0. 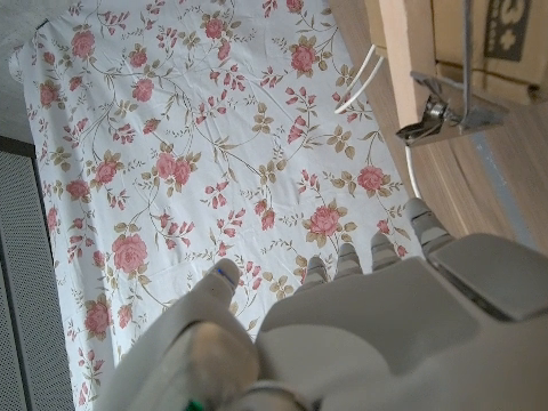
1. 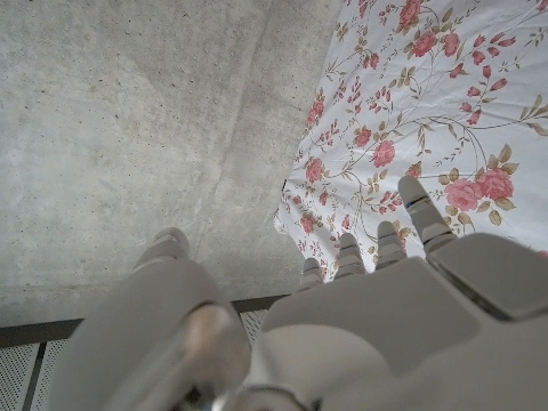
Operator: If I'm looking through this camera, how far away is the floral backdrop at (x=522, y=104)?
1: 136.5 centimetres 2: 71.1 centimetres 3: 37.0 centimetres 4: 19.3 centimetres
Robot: 3
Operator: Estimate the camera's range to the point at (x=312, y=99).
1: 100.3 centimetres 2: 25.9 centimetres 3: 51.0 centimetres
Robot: 1
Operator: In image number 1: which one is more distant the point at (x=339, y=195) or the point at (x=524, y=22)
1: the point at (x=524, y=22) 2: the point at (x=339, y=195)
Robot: 2
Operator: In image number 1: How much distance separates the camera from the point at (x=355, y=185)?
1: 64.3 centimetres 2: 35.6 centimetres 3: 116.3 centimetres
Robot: 1
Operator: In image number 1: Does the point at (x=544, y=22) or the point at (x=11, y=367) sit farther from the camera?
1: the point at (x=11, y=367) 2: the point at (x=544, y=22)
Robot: 1
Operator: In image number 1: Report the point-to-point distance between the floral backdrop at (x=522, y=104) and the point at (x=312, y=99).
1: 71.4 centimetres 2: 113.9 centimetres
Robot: 1
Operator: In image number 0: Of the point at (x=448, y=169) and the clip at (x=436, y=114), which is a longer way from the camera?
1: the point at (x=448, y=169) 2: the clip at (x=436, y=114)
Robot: 1
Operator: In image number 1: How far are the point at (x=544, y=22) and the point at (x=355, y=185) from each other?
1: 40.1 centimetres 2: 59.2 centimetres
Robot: 1
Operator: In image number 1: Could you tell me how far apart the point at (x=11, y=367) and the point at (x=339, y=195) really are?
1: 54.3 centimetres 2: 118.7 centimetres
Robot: 2
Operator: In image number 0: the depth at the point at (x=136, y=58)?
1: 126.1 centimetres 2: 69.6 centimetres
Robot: 2
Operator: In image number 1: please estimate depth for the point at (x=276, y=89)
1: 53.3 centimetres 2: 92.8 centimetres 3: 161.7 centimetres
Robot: 2
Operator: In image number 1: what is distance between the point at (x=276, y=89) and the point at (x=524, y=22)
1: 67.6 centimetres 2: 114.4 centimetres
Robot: 1
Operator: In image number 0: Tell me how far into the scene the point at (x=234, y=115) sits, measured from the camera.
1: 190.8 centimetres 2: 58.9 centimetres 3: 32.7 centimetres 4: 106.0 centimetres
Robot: 2
